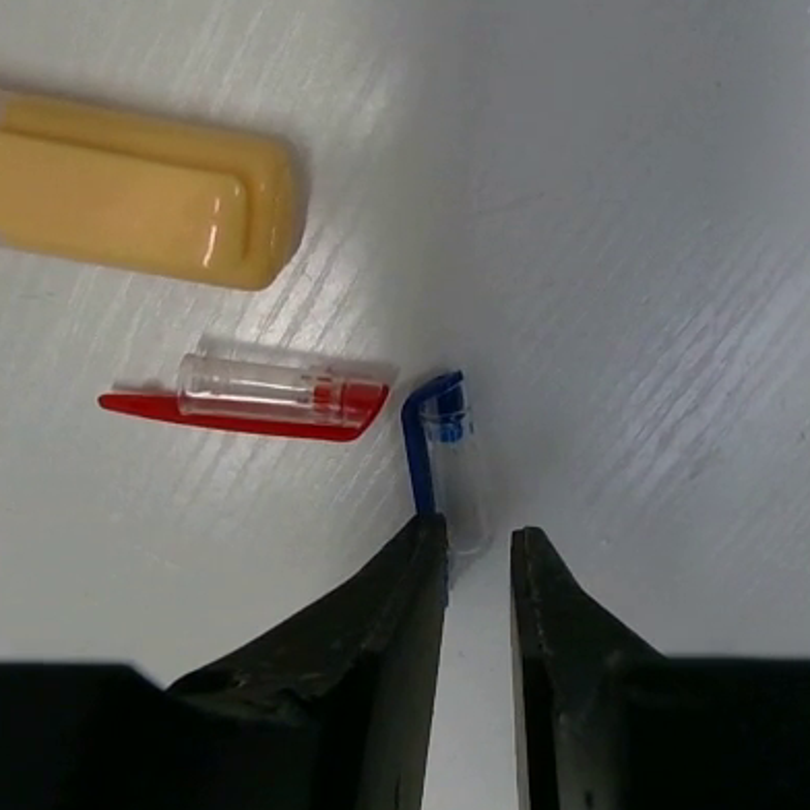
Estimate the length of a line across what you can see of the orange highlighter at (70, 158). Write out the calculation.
True size ~ 2.3 cm
Endpoints: (53, 254), (80, 104)
Size in the image = sqrt((80 - 53)**2 + (254 - 104)**2) = 152 px
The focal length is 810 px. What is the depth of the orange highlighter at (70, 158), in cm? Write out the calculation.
Distance from the camera = focal length * true size / size in the image = 810 * 2.3 / 152 = 12.3 cm
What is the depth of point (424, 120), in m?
0.130
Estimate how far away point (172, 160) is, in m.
0.119
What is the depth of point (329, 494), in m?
0.158
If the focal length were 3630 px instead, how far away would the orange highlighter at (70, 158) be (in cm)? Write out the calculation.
Distance from the camera = focal length * true size / size in the image = 3630 * 2.3 / 152 = 54.9 cm
